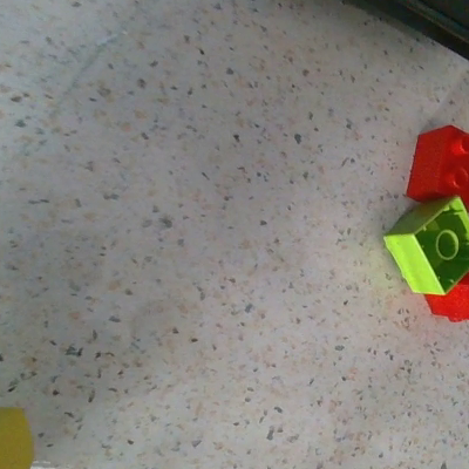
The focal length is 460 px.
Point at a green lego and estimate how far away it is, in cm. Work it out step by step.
Location: (433, 243)
Edges: (415, 208), (457, 282)
Size in the image = √((457 - 415)² + (282 - 208)²) = 85 px
True size ≈ 3.8 cm
Depth = focal length · true size / size in the image = 460 · 3.8 / 85 = 20.6 cm
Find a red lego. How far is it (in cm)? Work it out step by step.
Location: (454, 163)
Edges: (449, 195), (462, 131)
Size in the image = √((462 - 449)² + (195 - 131)²) = 65 px
True size ≈ 2.9 cm
Depth = focal length · true size / size in the image = 460 · 2.9 / 65 = 20.5 cm
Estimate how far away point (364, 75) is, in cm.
20.6
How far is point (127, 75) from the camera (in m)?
0.17
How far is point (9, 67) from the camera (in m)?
0.15
